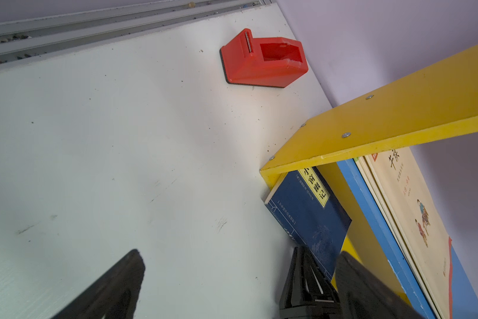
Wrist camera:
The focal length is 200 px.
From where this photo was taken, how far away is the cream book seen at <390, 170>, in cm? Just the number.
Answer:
26
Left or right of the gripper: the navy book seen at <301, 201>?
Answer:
right
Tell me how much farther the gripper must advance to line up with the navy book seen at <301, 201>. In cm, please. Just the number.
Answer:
20
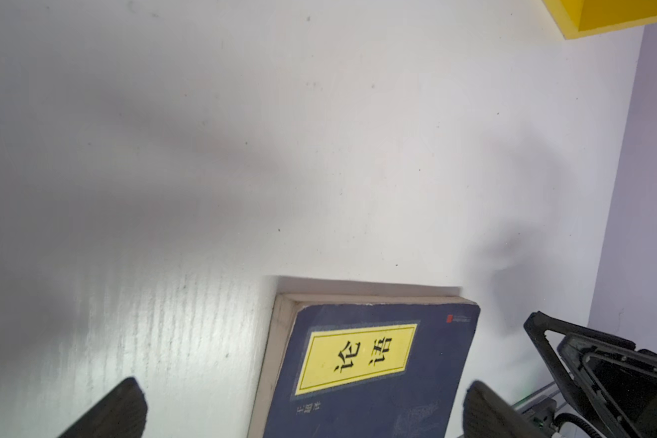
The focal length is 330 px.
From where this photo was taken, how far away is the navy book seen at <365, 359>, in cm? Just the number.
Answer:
19
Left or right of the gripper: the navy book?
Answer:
right
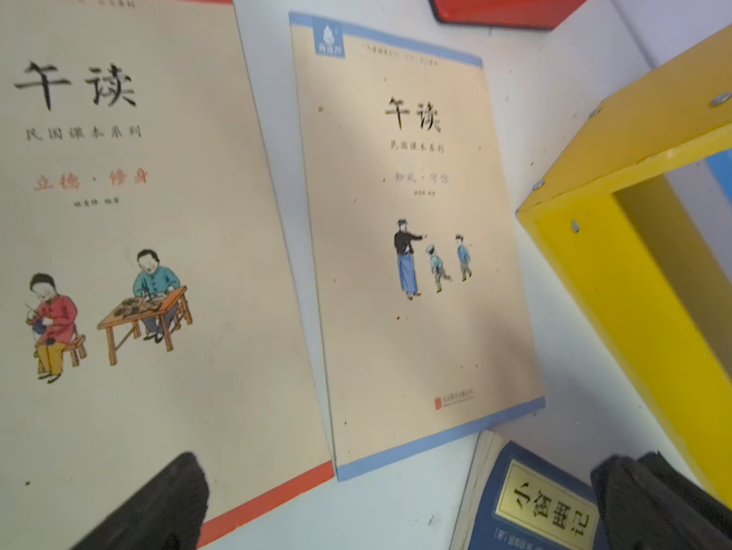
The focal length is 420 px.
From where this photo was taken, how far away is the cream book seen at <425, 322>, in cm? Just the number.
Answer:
27
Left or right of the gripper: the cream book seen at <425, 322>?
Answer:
right
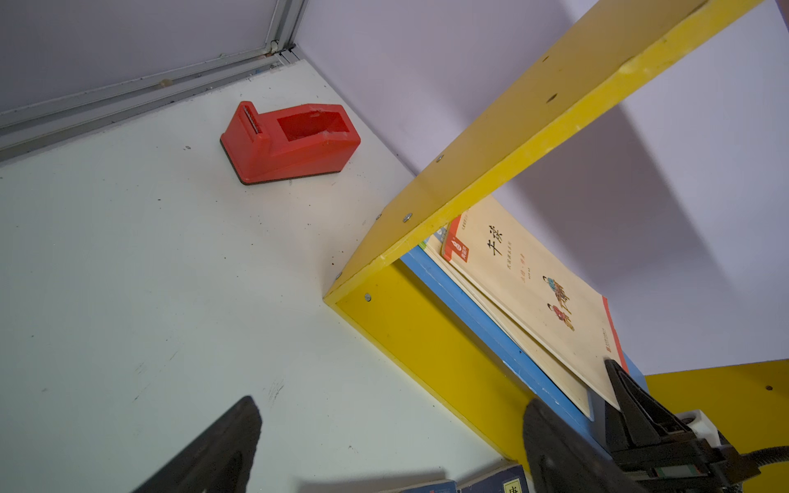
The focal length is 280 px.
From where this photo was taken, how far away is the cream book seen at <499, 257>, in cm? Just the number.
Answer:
30
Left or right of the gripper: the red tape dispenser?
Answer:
left
